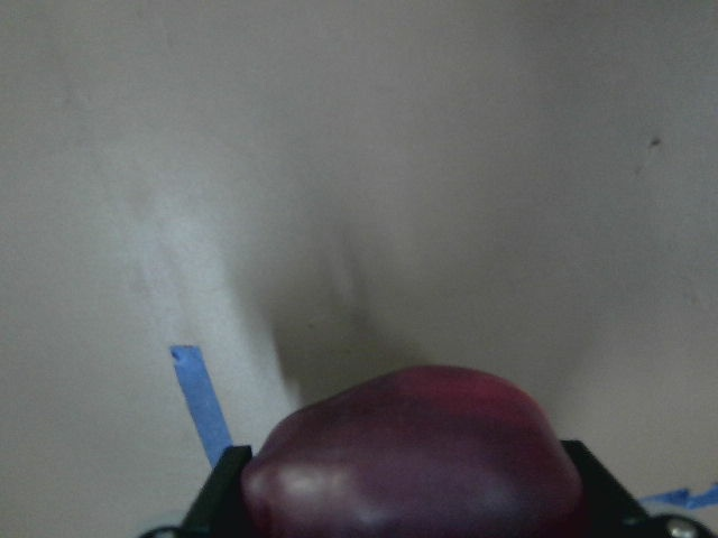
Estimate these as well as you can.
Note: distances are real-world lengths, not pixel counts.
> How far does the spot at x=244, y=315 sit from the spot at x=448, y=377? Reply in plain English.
About 6.5 cm, straight-line.
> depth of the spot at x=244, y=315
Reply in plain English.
16.3 cm.
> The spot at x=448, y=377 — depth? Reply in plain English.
Depth: 14.6 cm.
